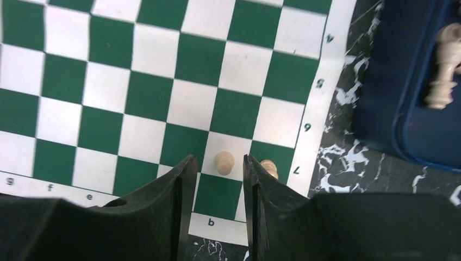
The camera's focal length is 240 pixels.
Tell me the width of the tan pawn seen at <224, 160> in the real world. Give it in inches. 0.6 in
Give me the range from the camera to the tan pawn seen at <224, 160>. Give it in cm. 19.9 cm
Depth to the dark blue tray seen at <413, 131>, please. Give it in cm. 19.3 cm
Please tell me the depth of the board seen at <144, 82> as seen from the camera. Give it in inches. 7.7 in
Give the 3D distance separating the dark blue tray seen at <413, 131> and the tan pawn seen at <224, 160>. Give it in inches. 6.2 in
